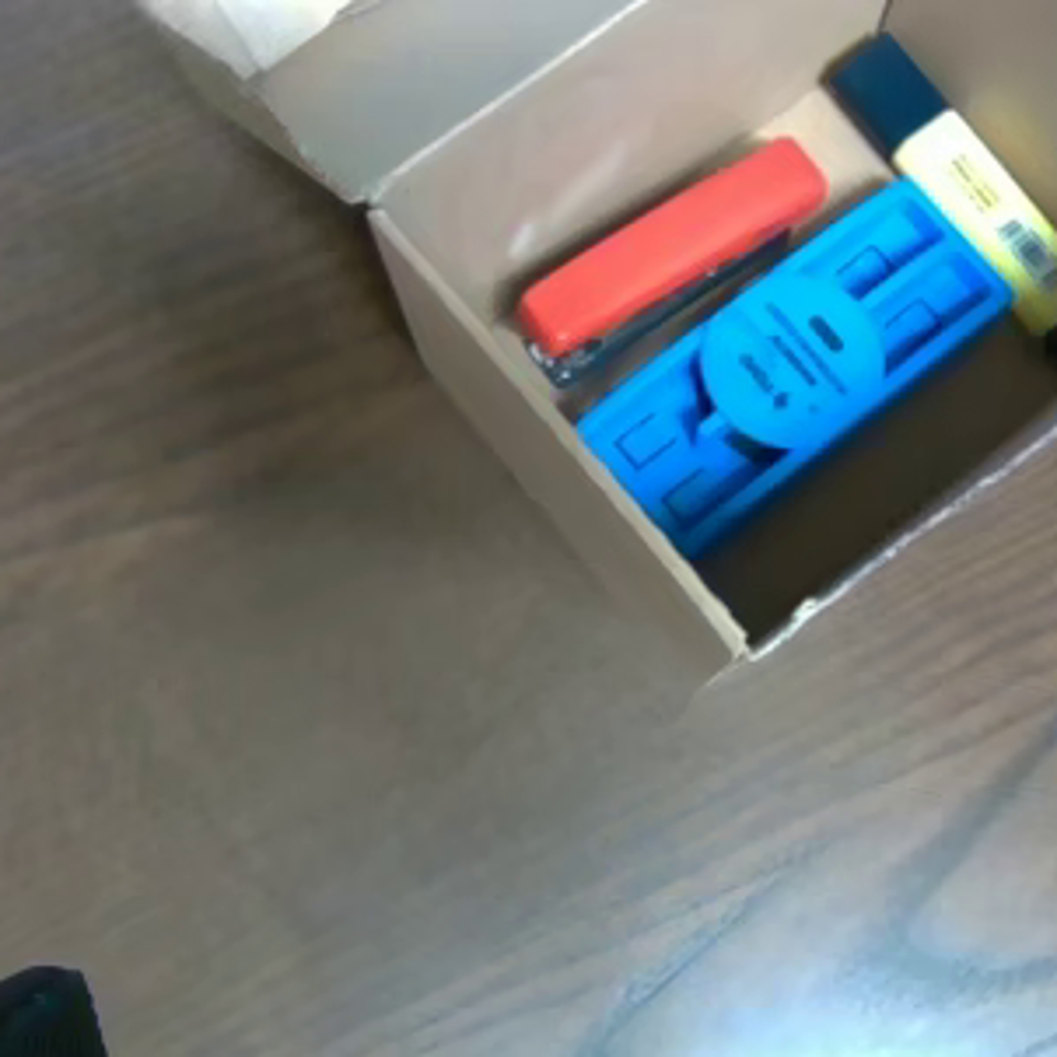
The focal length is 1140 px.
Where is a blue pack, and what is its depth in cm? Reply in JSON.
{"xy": [866, 309], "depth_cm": 34.1}
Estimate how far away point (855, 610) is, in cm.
35.2
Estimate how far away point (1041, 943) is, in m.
0.339
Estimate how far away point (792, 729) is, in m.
0.346
